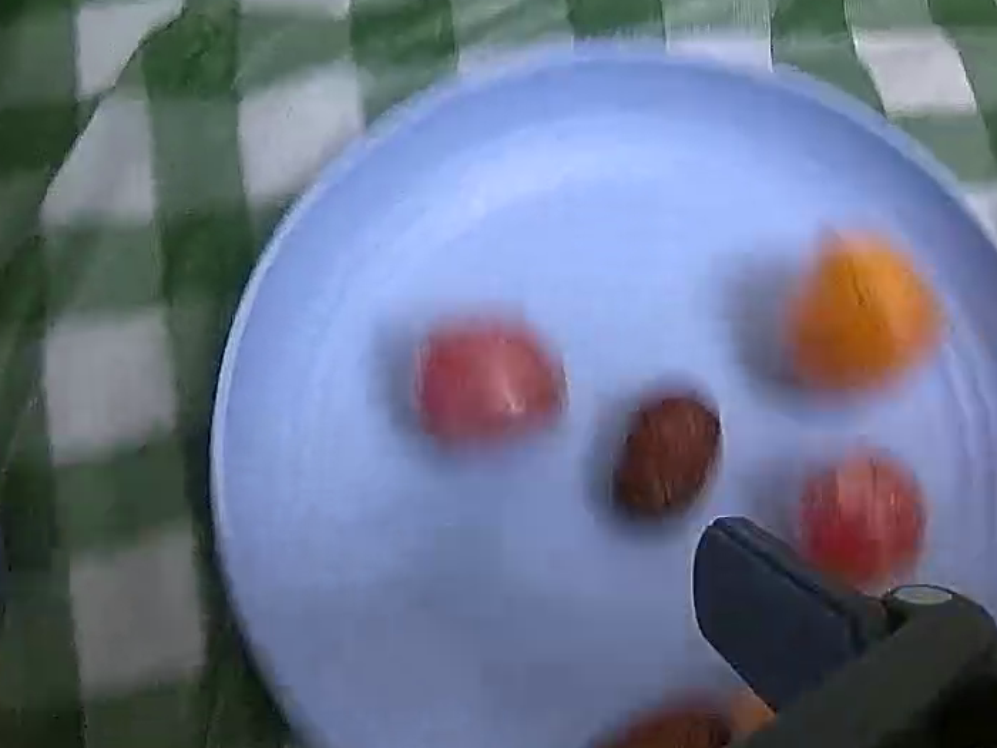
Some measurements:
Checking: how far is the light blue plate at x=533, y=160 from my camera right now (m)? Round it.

0.26 m.

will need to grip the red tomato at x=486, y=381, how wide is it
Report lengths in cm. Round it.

My estimate is 3 cm.

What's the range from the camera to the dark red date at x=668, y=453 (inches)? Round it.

9 in or so.

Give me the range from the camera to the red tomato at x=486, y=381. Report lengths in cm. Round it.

Roughly 23 cm from the viewpoint.

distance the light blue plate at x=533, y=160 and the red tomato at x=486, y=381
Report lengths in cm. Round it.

It comes to 7 cm.

